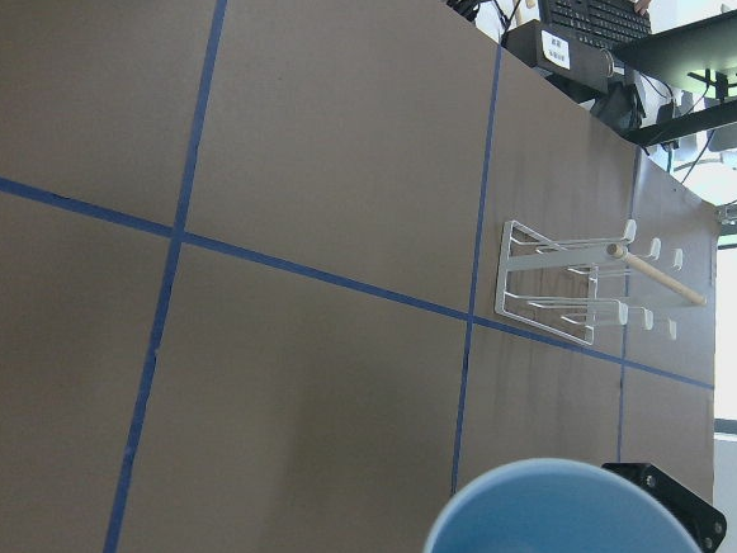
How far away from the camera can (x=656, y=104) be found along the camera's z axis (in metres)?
1.368

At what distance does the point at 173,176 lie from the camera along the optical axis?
1.716ft

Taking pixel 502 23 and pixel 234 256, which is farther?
pixel 502 23

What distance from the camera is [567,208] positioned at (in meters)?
0.927

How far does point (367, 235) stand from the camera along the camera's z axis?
0.660 metres

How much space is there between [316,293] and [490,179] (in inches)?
13.10

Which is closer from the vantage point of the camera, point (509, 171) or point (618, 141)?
point (509, 171)

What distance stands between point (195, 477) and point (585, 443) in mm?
632

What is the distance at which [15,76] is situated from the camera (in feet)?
1.481

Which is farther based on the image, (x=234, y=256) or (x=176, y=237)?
(x=234, y=256)

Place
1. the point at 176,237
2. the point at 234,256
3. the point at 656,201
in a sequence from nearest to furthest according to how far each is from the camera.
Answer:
the point at 176,237
the point at 234,256
the point at 656,201

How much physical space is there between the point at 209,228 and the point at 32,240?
5.65 inches

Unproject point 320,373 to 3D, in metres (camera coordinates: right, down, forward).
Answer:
(-0.049, 0.100, 0.604)

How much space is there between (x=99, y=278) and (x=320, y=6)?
37.5 cm

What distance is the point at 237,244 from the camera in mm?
558

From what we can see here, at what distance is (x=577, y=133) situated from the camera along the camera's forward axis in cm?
96.3

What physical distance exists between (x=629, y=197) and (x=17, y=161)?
96.2 cm

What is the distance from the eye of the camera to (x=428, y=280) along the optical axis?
2.346 feet

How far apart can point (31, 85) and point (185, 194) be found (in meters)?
0.141

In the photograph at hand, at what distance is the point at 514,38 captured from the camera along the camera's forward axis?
1006 mm

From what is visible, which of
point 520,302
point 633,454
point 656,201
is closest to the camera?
point 520,302

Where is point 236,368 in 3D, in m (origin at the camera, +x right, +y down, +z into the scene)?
(-0.122, 0.085, 0.546)

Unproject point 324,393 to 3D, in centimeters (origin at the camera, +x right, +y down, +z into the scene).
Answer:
(-4.6, 12.1, 60.6)
